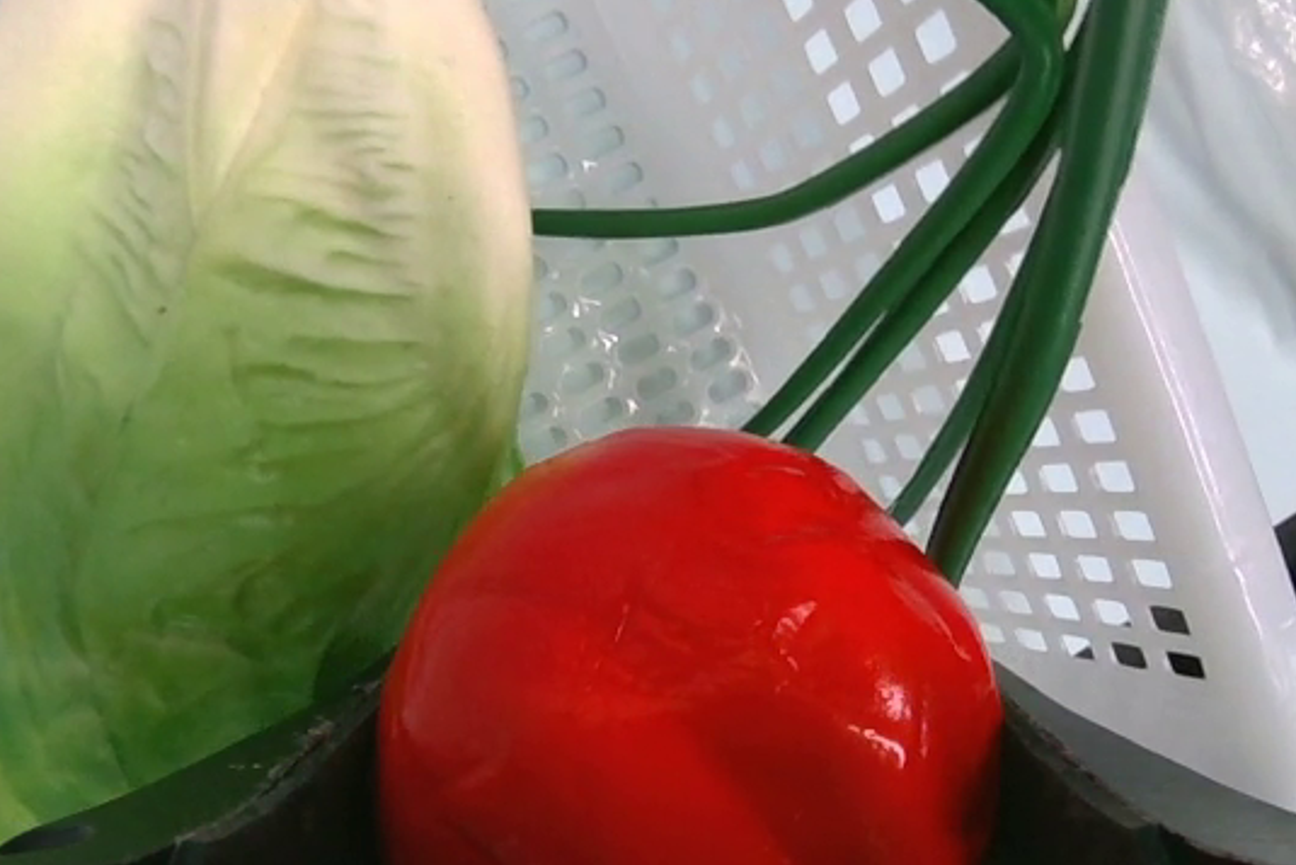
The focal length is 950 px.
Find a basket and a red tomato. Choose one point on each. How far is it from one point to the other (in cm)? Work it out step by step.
Basket: at (677, 76), depth ≈ 21.0 cm
Red tomato: at (694, 715), depth ≈ 9.1 cm
Gap in the image plane ≈ 11.8 cm
Depth gap = 21.0 − 9.1 = 11.9 cm
Straight-line distance = √(gap in the image plane² + depth gap²) = √(11.8² + 11.9²) = 16.8 cm
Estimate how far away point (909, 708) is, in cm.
9.4
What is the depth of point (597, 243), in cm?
22.9
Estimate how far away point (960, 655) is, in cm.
10.2
